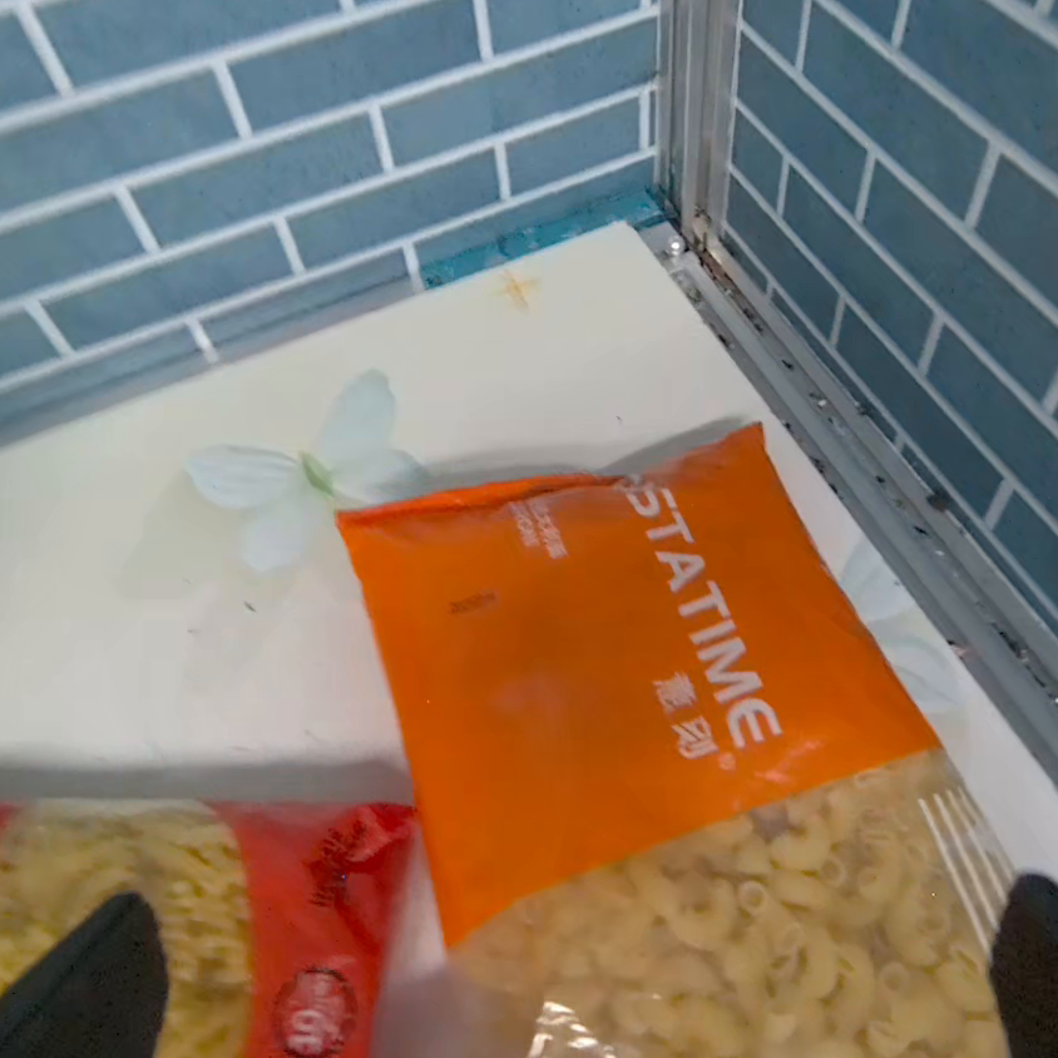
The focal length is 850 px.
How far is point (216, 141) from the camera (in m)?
0.398
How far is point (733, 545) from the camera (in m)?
0.304
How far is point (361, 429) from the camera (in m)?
0.417
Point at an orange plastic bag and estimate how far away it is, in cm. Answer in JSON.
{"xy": [723, 881], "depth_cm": 24.4}
